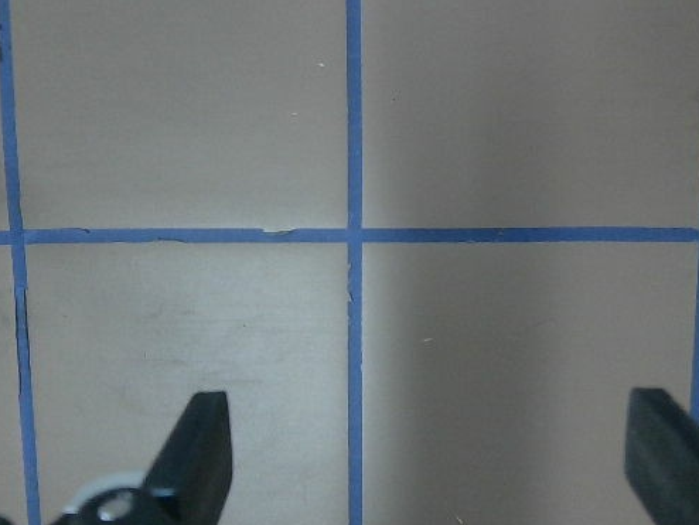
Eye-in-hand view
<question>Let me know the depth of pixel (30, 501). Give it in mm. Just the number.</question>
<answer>509</answer>
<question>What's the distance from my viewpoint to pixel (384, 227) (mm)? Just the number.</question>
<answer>459</answer>
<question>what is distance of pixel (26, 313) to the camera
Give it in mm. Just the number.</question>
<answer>489</answer>
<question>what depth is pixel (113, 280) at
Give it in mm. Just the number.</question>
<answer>480</answer>
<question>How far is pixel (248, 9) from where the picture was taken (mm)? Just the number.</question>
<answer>446</answer>
